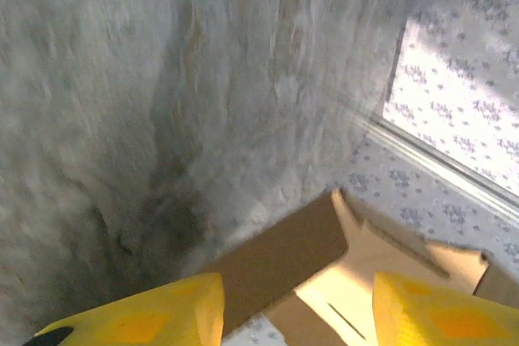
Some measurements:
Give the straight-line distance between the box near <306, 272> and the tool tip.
Roughly 0.046 metres.

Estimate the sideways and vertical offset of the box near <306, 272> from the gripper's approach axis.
Right: 0.004 metres, then down: 0.028 metres.

